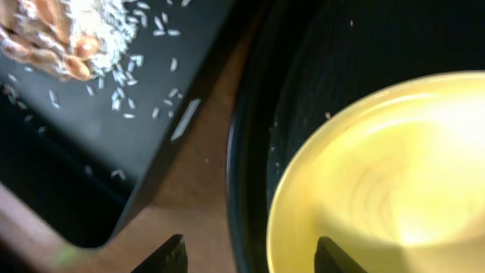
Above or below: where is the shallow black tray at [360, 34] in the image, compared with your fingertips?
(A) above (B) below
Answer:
A
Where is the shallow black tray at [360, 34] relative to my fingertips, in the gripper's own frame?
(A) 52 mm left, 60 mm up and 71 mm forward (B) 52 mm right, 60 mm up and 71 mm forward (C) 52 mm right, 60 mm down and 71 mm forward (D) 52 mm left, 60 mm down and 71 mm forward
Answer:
B
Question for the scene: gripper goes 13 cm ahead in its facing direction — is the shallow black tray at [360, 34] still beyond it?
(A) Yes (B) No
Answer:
B
